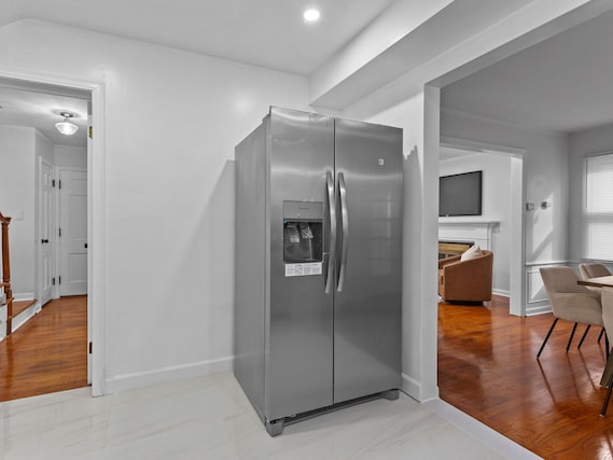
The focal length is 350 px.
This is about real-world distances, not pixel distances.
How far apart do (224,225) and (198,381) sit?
1.26 m

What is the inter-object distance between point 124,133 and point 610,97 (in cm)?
488

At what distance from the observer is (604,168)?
16.3ft

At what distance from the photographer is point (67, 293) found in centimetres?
594

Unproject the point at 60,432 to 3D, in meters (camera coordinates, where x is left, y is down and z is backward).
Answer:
(1.46, 1.21, -2.05)

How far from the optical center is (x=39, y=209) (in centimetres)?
515

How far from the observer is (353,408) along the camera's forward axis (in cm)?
238

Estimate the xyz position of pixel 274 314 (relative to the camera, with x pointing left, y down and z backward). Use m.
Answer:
(0.20, 0.51, -2.13)

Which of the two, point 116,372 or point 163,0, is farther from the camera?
point 116,372

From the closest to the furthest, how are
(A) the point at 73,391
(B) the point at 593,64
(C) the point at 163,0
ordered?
(C) the point at 163,0, (A) the point at 73,391, (B) the point at 593,64

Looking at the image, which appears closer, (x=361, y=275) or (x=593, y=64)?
(x=361, y=275)

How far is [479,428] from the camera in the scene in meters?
2.16

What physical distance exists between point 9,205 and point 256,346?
4783 mm

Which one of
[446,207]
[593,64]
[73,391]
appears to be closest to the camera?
[73,391]

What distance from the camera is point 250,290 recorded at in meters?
2.48

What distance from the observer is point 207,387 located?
8.70 feet

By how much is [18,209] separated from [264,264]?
4.74 metres

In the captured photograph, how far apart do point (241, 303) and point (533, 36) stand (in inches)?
98.3

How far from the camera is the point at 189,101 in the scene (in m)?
2.79

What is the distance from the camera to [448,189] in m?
7.11

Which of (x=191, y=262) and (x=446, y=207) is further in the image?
(x=446, y=207)

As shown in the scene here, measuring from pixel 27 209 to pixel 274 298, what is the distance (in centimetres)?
482

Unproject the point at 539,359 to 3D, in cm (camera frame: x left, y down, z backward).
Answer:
(-220, 122, -335)
